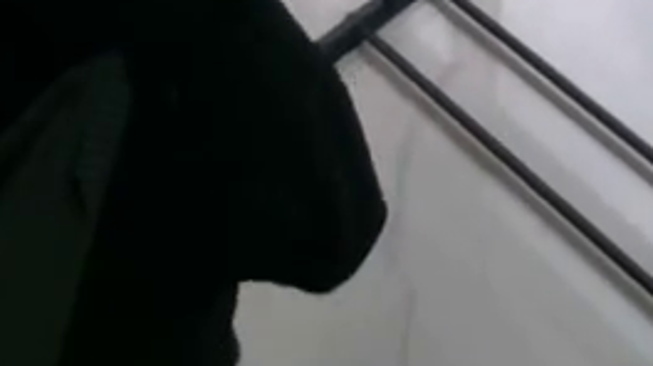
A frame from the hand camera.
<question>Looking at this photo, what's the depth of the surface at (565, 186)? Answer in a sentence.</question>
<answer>The camera sees the surface at (565, 186) at a depth of 1151 mm.</answer>
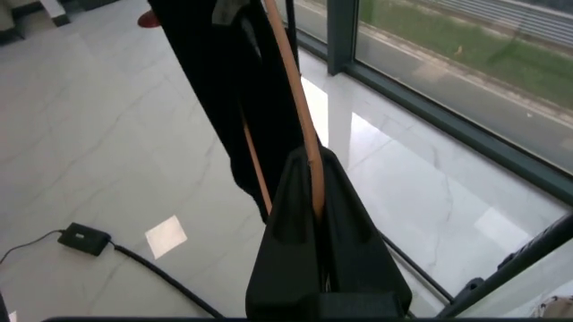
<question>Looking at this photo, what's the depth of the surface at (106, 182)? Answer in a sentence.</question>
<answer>The camera sees the surface at (106, 182) at a depth of 1468 mm.</answer>
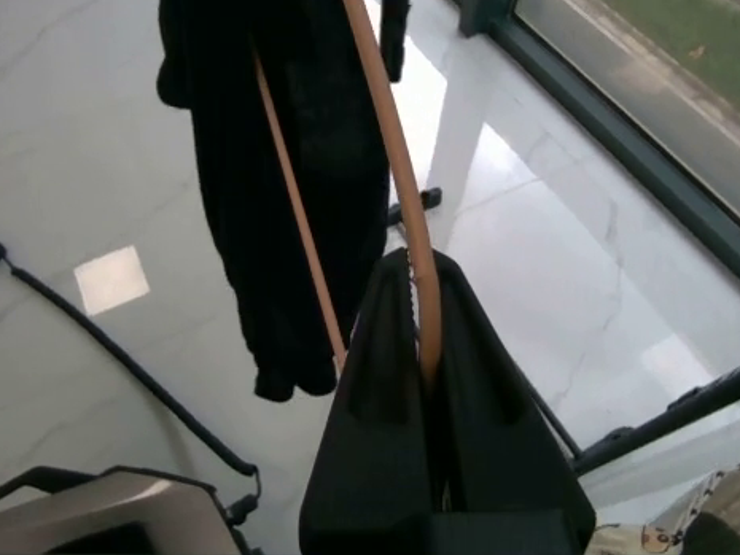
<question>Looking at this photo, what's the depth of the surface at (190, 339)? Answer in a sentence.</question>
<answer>The camera sees the surface at (190, 339) at a depth of 1150 mm.</answer>
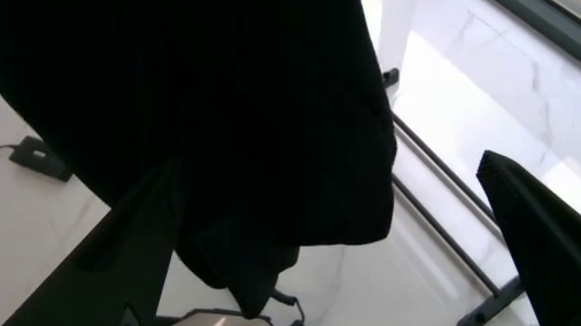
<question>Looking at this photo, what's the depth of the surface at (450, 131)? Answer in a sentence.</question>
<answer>The camera sees the surface at (450, 131) at a depth of 1228 mm.</answer>
